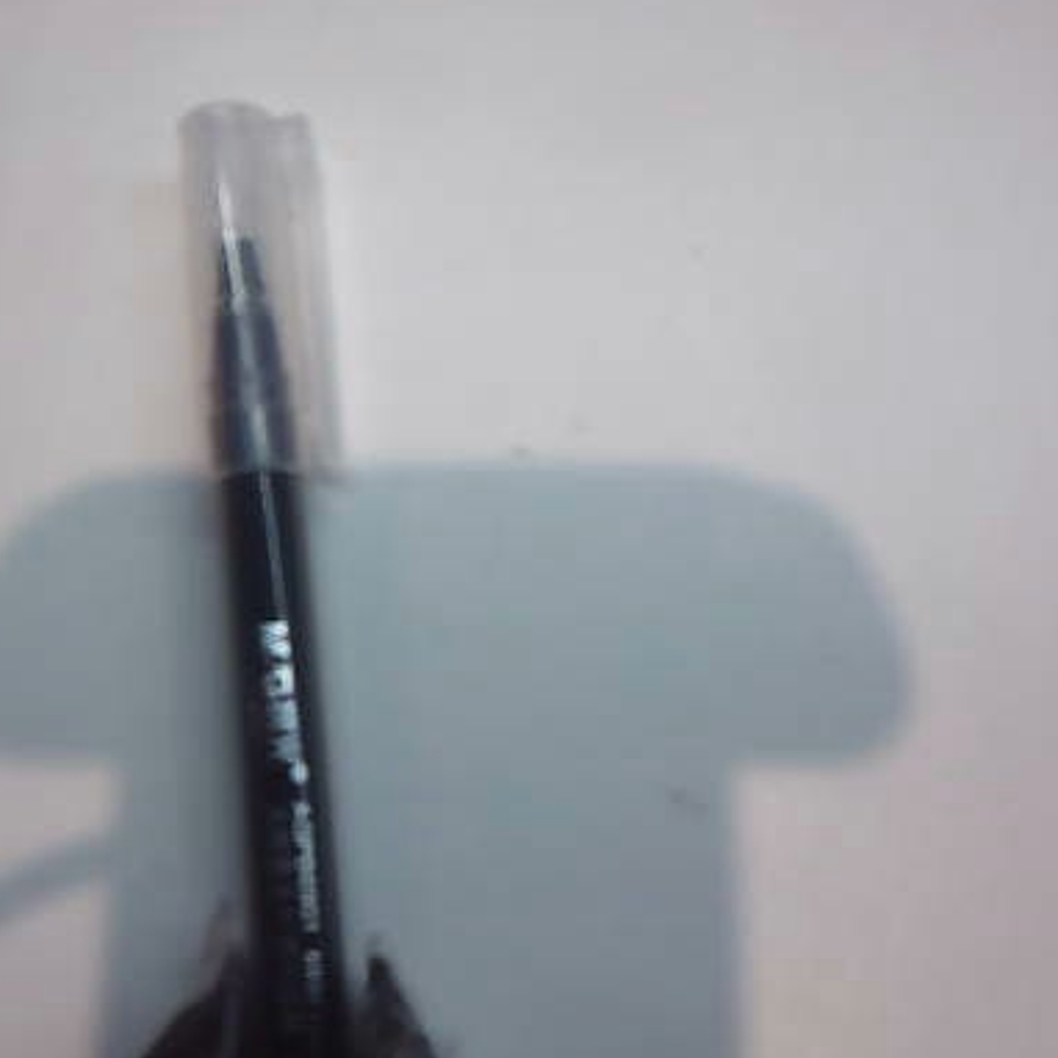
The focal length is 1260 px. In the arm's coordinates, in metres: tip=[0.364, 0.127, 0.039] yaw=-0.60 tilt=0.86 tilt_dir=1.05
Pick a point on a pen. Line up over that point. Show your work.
Pen: at (270, 663)
Going straight down, the gripper lands at: (314, 972)
Error right in the picture ≈ -0.005 m
Error up in the picture ≈ 0.025 m
Picture right, in the arm's axes = (cos(yaw), sin(yaw)) = (cos(-0.60), sin(-0.60)) = (0.825, -0.565)
Picture up, in the arm's axes = (-sin(yaw), cos(yaw)) = (0.565, 0.825)
Move = error right · picture right + error up · picture up = -0.005 · (0.825, -0.565) + 0.025 · (0.565, 0.825) = (0.010, 0.023) m
New position = tip + move = (0.364, 0.127) + (0.010, 0.023) = (0.374, 0.150) m
Length of the move = √(0.010² + 0.023²) = 0.025 m
Lined up to begin with (within 0.02 m)? 0.025 ≥ 0.02, so no
